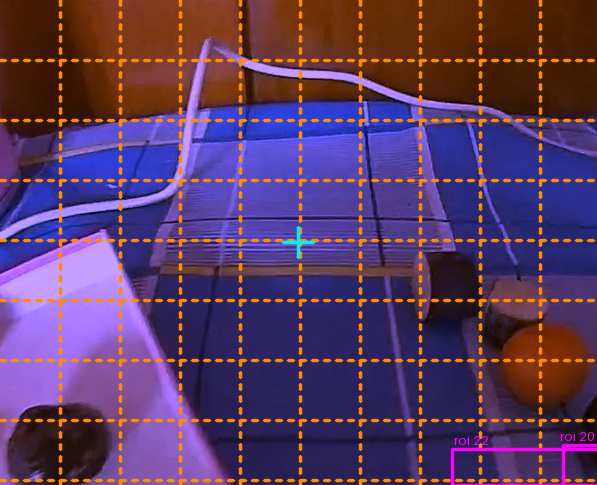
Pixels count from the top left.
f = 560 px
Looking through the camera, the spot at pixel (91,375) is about 25.5 centimeters away.
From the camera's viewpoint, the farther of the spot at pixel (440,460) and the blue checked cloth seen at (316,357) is the blue checked cloth seen at (316,357).
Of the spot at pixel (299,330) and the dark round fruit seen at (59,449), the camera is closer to the dark round fruit seen at (59,449).
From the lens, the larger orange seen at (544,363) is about 21.9 centimeters away.
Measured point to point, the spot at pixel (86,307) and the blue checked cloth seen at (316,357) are 13.2 centimeters apart.
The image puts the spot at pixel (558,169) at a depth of 36.4 centimeters.
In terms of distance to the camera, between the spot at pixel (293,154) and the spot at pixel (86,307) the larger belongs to the spot at pixel (293,154).
